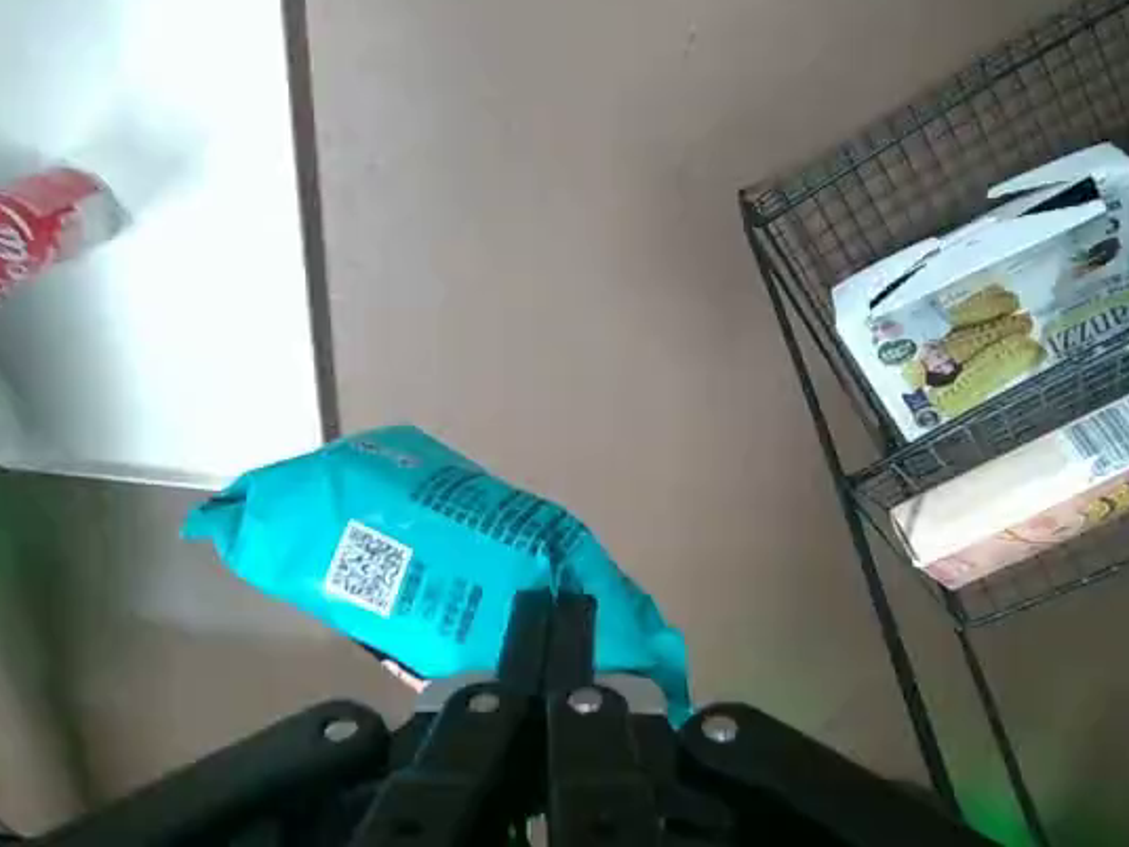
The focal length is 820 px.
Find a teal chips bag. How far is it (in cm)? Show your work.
Position in the image: (434, 553)
Endpoints: (408, 669), (507, 484)
Apparent size = √((507 − 408)² + (669 − 484)²) = 210 px
Real size ≈ 4.0 cm
Distance = focal length × real size ÷ apparent size = 820 × 4.0 ÷ 210 = 15.6 cm
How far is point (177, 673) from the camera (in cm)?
69.6
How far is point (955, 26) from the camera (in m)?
0.408
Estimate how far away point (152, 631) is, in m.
0.676
